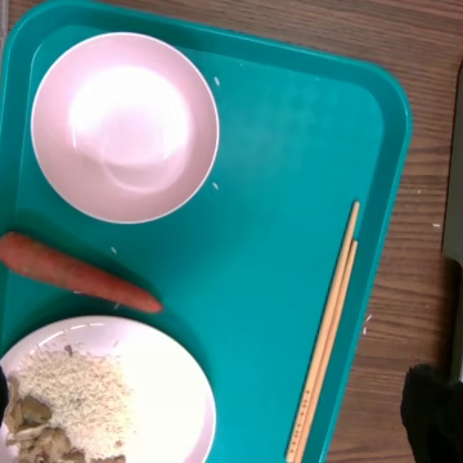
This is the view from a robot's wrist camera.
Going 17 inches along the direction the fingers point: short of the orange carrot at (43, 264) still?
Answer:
No.
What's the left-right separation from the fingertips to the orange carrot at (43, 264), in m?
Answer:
About 0.117 metres left, I think.
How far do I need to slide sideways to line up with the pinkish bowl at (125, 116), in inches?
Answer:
It comes to 2.3 inches left.
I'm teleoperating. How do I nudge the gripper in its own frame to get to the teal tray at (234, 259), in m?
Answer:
It's 0.023 metres right, 0.097 metres down and 0.226 metres forward in the gripper's frame.
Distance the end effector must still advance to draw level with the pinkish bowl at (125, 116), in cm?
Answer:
The pinkish bowl at (125, 116) is 24.3 centimetres ahead.
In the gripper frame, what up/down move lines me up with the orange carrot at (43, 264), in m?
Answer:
You'd move 0.080 metres down.
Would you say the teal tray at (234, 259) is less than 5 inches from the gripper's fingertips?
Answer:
No.
